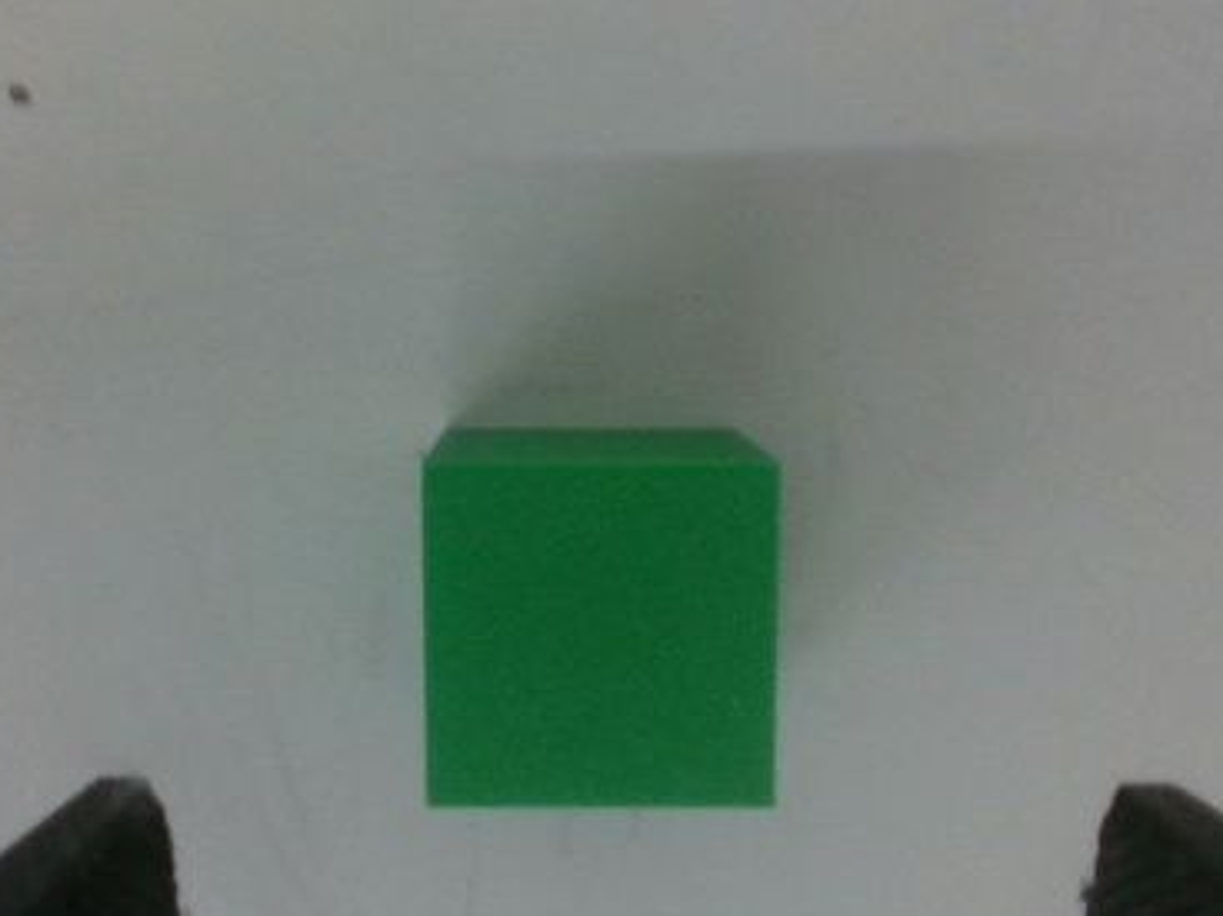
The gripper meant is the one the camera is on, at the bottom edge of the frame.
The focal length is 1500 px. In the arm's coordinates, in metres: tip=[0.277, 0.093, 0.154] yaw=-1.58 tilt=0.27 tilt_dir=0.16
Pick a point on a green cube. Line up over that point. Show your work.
Green cube: pixel (598, 621)
Where the gripper would land: (628, 668)
Gap right in the image: about -0.004 m
Gap up in the image: about 0.006 m
Image right, in the arm's axes = (cos(yaw), sin(yaw)) = (cos(-1.58), sin(-1.58)) = (-0.009, -1.000)
Image up, in the arm's axes = (-sin(yaw), cos(yaw)) = (1.000, -0.009)
Move = gap right * image right + gap up * image up = -0.004 * (-0.009, -1.000) + 0.006 * (1.000, -0.009) = (0.006, 0.004) m
Goal = tip + move = (0.277, 0.093) + (0.006, 0.004) = (0.283, 0.097) m
Distance to move = sqrt(0.006^2 + 0.004^2) = 0.007 m
Lined up before moving (within 0.02 m)? 0.007 < 0.02, so yes
